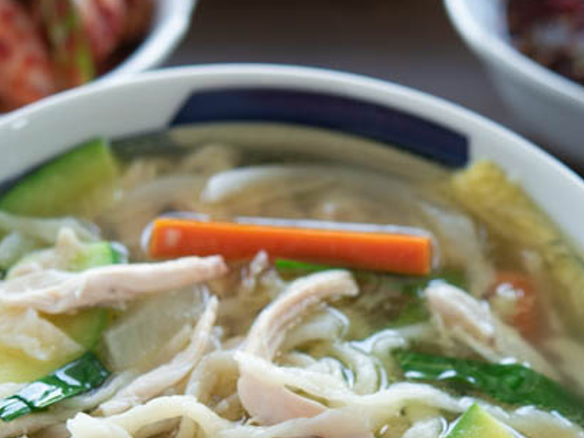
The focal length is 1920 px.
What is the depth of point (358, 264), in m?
0.410
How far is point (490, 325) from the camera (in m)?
0.397
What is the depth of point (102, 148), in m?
0.409
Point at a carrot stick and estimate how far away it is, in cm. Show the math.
Position in the image: (296, 243)
Opposite edges: (149, 234), (431, 252)
Size in the image = sqrt((431 - 149)^2 + (252 - 234)^2) = 283 px
Physical size ≈ 6.0 cm
Depth = focal length * physical size / size in the image = 1920 * 6.0 / 283 = 40.7 cm
